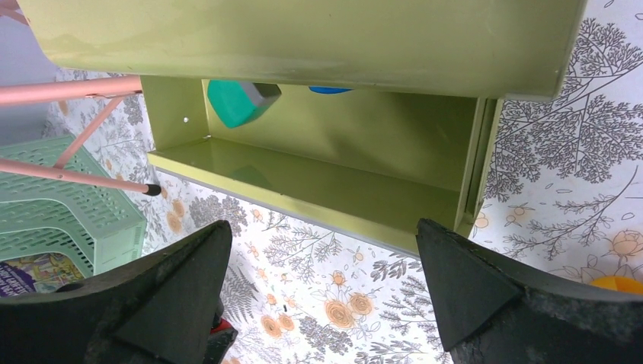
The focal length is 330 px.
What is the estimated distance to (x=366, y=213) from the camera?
0.172m

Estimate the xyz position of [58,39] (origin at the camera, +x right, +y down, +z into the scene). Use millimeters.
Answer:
(-152, -83, 191)

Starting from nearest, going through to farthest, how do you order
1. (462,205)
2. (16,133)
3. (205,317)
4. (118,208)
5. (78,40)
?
1. (205,317)
2. (462,205)
3. (78,40)
4. (118,208)
5. (16,133)

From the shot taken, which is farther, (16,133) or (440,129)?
(16,133)

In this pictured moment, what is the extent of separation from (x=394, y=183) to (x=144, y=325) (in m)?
0.159

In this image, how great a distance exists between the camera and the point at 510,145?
24.1 cm

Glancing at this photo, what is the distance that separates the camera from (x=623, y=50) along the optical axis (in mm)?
192

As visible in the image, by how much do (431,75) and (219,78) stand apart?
0.095 m

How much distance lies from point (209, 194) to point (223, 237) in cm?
35.5

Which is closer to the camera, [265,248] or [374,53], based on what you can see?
[374,53]

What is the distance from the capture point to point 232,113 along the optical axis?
0.247 metres

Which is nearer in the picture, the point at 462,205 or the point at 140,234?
the point at 462,205

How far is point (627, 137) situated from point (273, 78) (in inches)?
8.88

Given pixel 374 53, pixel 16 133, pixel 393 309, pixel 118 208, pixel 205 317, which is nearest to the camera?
pixel 374 53

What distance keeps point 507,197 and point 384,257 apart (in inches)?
5.29

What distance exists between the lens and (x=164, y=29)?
0.139 metres

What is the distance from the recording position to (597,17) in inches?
7.63

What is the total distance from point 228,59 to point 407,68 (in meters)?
0.072

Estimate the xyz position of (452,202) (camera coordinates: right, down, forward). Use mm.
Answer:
(73, 12, 182)

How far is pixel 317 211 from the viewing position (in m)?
0.183

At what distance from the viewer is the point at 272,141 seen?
262 millimetres

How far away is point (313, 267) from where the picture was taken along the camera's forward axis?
403mm

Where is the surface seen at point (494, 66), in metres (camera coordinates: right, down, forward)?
(0.043, -0.028, 0.080)
